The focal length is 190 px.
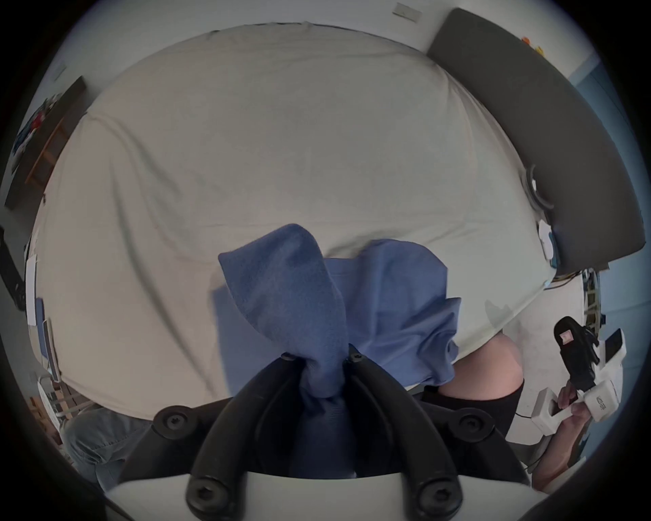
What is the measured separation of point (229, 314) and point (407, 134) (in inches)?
16.17

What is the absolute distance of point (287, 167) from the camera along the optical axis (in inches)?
9.15

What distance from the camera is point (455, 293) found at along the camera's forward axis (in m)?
0.238

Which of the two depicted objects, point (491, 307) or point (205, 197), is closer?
point (205, 197)

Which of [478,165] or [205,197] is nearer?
[205,197]

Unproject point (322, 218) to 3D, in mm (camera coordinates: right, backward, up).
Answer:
(-4, -225, 51)

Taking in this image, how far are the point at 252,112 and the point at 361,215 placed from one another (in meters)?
0.257

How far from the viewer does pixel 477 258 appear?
0.864 ft

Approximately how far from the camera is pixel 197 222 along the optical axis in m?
0.195

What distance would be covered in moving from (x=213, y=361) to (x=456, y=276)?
1.114ft

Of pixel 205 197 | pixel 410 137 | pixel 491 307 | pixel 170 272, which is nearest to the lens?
pixel 170 272

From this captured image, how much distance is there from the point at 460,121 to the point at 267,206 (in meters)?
0.601

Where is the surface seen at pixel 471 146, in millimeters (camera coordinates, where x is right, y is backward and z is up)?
(381, -351, 302)

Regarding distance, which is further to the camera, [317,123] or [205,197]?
[317,123]

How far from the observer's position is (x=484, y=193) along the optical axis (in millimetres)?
311

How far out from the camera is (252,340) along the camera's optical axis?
0.183 meters

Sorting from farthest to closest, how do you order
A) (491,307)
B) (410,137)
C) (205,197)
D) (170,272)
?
(410,137), (491,307), (205,197), (170,272)

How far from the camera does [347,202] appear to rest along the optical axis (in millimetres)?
236

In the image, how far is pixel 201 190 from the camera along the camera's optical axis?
204mm

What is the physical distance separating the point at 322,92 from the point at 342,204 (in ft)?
0.892

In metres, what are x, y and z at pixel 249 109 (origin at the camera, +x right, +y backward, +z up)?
(-0.131, -0.247, 0.262)

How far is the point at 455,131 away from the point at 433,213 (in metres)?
0.325

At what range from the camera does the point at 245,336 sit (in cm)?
18.3
